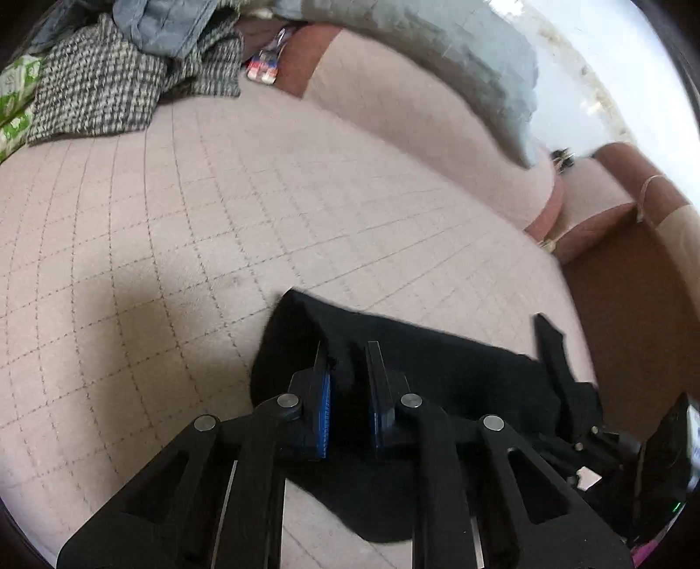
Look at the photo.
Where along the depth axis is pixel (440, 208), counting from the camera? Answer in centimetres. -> About 37.8 cm
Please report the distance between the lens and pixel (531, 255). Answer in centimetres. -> About 49.9 cm
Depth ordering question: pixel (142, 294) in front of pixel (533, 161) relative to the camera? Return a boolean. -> True
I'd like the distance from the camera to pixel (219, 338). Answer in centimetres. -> About 14.5 cm
